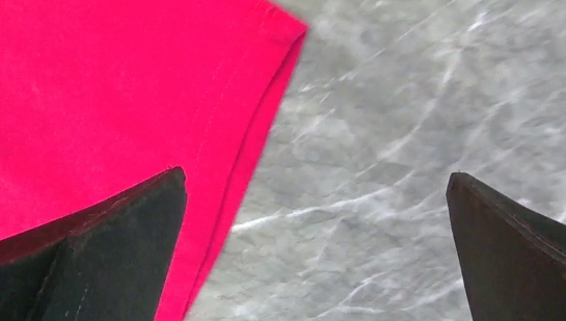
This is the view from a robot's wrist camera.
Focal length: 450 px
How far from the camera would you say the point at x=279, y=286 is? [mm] 251
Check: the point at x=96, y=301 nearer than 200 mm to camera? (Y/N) Y
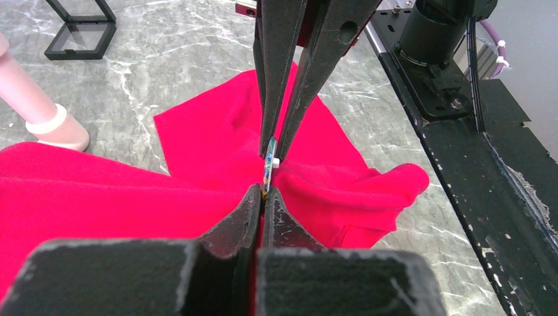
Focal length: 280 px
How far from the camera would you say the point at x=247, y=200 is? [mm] 118
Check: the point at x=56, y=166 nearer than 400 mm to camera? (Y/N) Y
